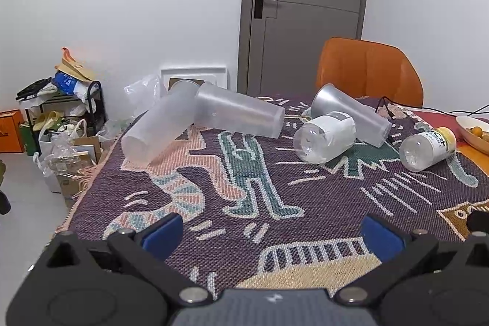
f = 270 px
Pushing the patterned cloth at (268, 218) to the grey-bottomed frosted cup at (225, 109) moves it, in depth from the camera, farther
Along the image's vertical axis, the grey-bottomed frosted cup is displaced from the patterned cloth at (268, 218) in this direction: up.
